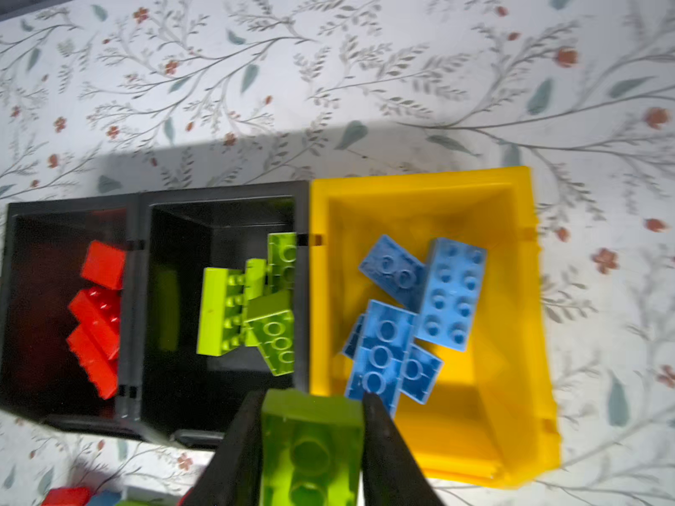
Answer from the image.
If the blue brick near 451,292 must leave the photo by the nearest side, which way does it travel, right or left?
Answer: right
With columns numbered from the right edge, is the column shift that would bring the blue brick near 451,292 to the centre negative or positive?
Answer: positive
In a depth visualization where nearer surfaces are drawn brighter, which would appear brighter, the blue brick near 451,292 or the green brick near 313,429?
Answer: the green brick
If this were one lens of a stereo pair, which would show the larger disparity between left and right images: the blue brick near 451,292 or the green brick near 313,429?
Answer: the green brick
If the robot shifts sideways to the camera's right, does it go toward or away from the black container near 206,227?
Answer: away from
